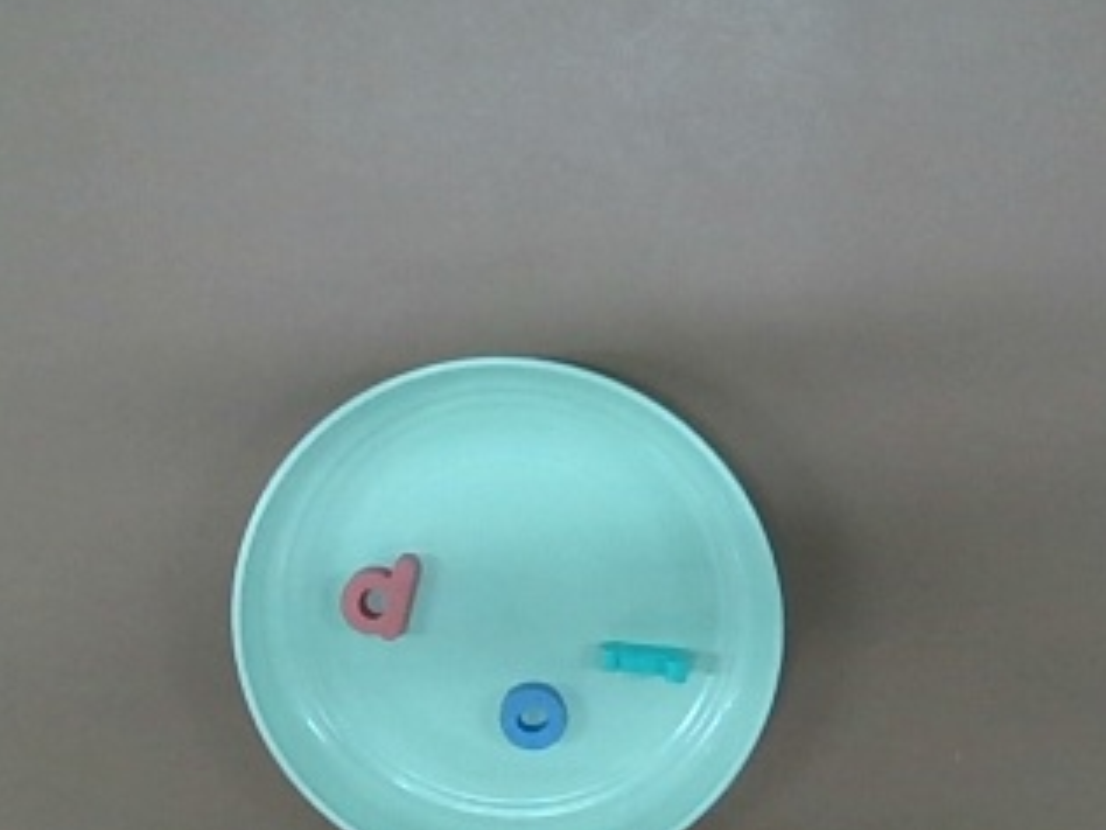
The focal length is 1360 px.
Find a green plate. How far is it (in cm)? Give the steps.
Location: (568, 520)
Edges: (262, 499), (753, 744)
Size in pixels = √((753 - 262)² + (744 - 499)²) = 549 px
Physical size ≈ 19.7 cm
Depth = focal length × physical size / size in pixels = 1360 × 19.7 / 549 = 48.8 cm
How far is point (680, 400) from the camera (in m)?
0.494
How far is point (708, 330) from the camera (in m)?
0.489
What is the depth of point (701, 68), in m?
0.475
